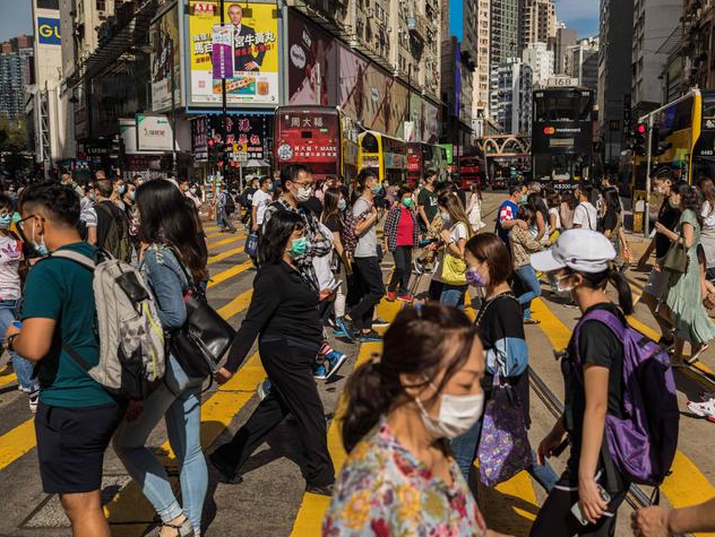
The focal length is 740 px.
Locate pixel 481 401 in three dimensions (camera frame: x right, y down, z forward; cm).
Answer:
(34, 37, 203)

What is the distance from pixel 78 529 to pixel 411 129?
73038 millimetres

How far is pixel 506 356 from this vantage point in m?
3.69

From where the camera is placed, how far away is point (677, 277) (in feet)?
23.1

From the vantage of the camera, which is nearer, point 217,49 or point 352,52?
point 217,49

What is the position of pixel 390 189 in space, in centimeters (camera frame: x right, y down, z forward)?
(109, -259, 2408)

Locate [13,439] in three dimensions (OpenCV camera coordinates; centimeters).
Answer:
(-274, 136, 587)

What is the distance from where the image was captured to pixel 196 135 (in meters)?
47.1

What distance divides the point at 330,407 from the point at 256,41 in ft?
134

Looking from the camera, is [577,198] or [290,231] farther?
[577,198]

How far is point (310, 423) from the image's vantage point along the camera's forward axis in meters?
4.50

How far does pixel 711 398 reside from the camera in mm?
6308

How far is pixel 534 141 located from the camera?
34.9 m

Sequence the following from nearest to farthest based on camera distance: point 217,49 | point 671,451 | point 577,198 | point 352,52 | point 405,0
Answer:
point 671,451 → point 577,198 → point 217,49 → point 352,52 → point 405,0

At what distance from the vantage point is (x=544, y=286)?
13.7 meters

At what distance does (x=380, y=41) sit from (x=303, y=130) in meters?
42.5

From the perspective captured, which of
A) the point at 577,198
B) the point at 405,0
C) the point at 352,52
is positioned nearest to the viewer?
the point at 577,198

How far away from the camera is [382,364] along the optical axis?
6.58 ft

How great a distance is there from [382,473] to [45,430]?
1.90 m

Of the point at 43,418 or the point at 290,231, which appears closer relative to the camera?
the point at 43,418

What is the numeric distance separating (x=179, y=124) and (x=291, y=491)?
4649 centimetres

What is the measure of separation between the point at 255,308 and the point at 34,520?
71.2 inches

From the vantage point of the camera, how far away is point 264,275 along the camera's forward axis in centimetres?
450
